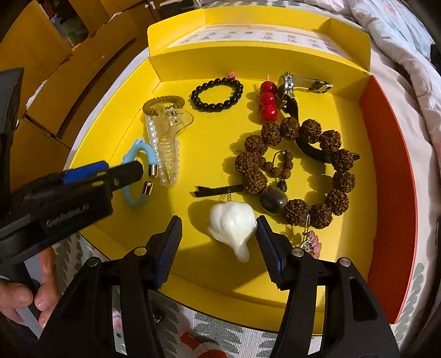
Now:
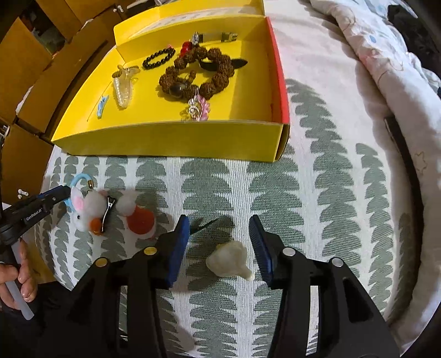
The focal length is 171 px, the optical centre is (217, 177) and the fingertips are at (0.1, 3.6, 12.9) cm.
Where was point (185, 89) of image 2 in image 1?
[287, 208]
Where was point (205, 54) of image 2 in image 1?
[318, 139]
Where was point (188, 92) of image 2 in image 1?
[293, 214]
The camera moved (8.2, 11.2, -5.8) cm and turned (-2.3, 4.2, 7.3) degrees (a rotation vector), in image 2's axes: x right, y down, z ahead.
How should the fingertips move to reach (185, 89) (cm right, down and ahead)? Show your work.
Same point in image 1: (287, 208)
Lens distortion: too large to triangulate
Depth ≈ 17.5 cm
Right of the camera ≈ -3.7 cm
Down from the camera ≈ -10.0 cm
From the fingertips = (right, down, depth) − fingertips = (-3.7, -10.0, 17.5) − (0.1, 3.6, 12.9) = (-3.8, -13.6, 4.6) cm
Between the fingers? no
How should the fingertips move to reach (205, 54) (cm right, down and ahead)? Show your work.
Same point in image 1: (318, 139)
Lens distortion: too large to triangulate
Depth ≈ 17.6 cm
Right of the camera ≈ -1.5 cm
Down from the camera ≈ -15.5 cm
From the fingertips = (right, down, depth) − fingertips = (-1.5, -15.5, 17.6) − (0.1, 3.6, 12.9) = (-1.6, -19.1, 4.7) cm
Between the fingers? no
